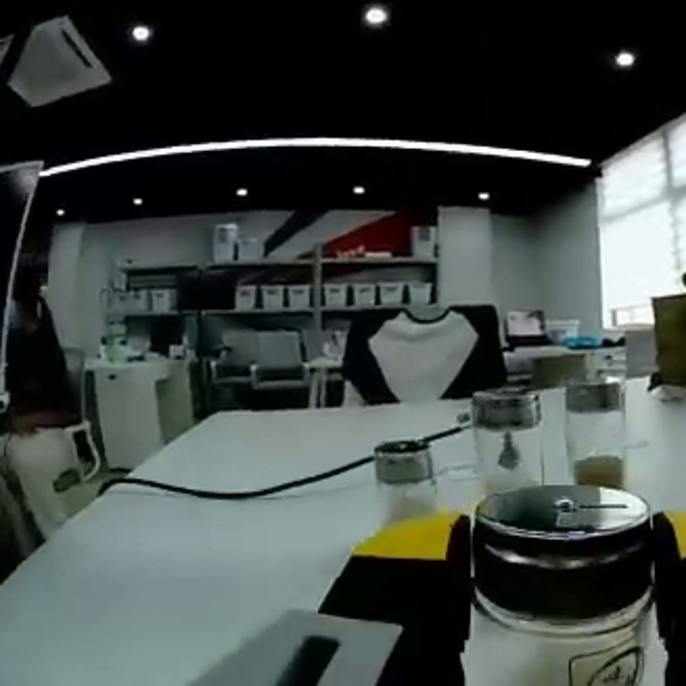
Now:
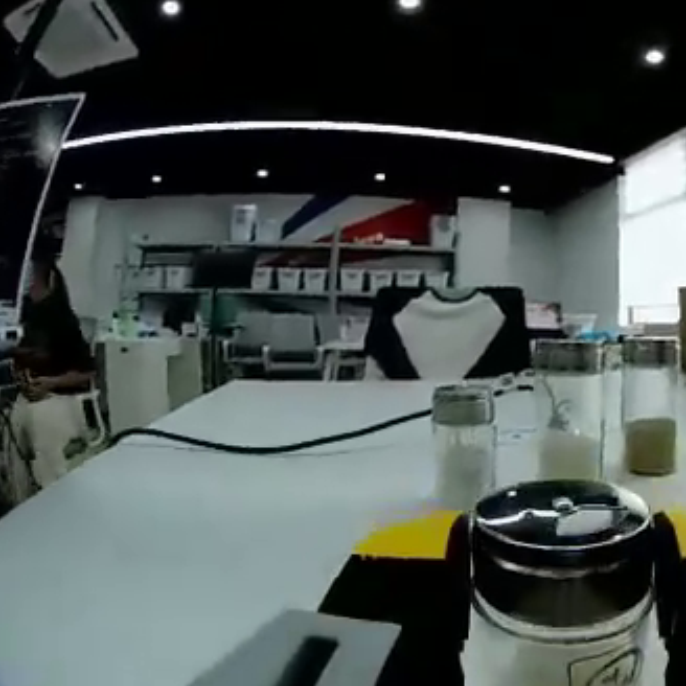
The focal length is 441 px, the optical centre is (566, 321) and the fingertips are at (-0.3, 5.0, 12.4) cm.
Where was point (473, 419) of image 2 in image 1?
[413, 477]
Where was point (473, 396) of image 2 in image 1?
[410, 459]
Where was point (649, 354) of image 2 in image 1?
[593, 399]
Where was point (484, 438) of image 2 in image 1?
[427, 491]
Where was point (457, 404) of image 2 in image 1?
[395, 466]
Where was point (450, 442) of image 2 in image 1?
[397, 496]
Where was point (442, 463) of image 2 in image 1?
[390, 514]
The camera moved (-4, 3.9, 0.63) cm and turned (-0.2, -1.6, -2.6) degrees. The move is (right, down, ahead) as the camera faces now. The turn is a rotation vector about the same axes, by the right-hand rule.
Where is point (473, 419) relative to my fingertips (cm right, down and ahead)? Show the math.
Same point in image 1: (413, 477)
Lens distortion: too large to triangulate
Depth by eye ≈ 28.3 cm
Right of the camera ≈ -6.1 cm
Down from the camera ≈ 6.5 cm
From the fingertips = (right, down, depth) − fingertips = (-6.1, 6.5, 28.3) − (-0.3, 5.0, 12.4) = (-5.8, 1.5, 15.9) cm
Between the fingers? no
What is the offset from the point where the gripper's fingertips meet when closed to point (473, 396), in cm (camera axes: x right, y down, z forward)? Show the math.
Same point in image 1: (410, 459)
Lens distortion: too large to triangulate
Depth by eye ≈ 28.7 cm
Right of the camera ≈ -6.2 cm
Down from the camera ≈ 5.0 cm
From the fingertips = (right, down, depth) − fingertips = (-6.2, 5.0, 28.7) − (-0.3, 5.0, 12.4) = (-5.9, 0.0, 16.3) cm
Between the fingers? no
